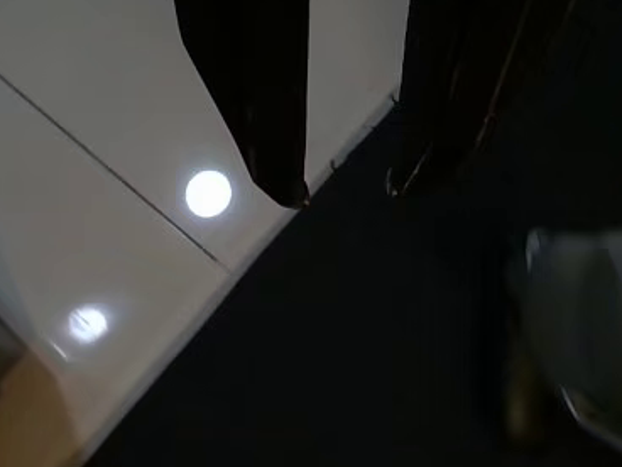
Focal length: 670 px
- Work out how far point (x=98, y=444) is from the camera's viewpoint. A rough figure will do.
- 0.64 meters
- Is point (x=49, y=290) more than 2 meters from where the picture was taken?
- no
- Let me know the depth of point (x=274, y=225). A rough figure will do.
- 0.65 meters
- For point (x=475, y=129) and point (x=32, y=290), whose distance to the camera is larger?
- point (x=32, y=290)
